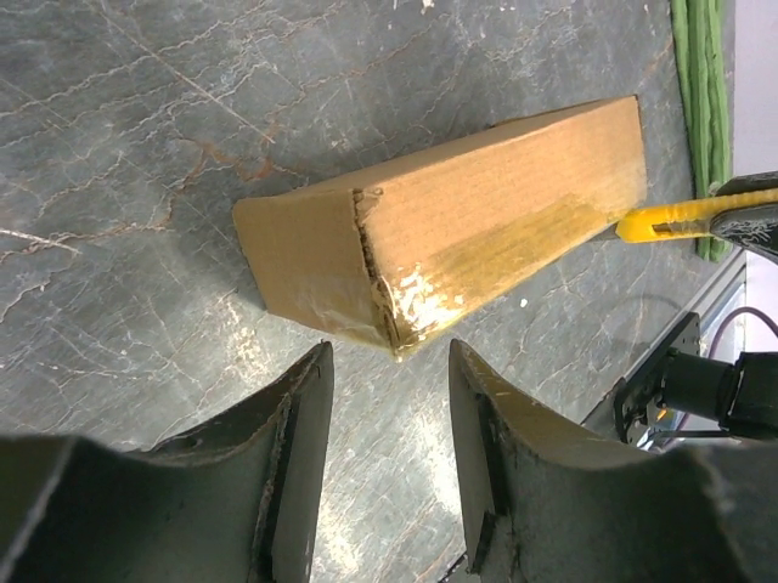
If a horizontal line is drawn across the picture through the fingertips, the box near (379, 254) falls above it.
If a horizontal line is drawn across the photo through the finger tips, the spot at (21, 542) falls below it.
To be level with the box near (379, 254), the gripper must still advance 1.7 cm.
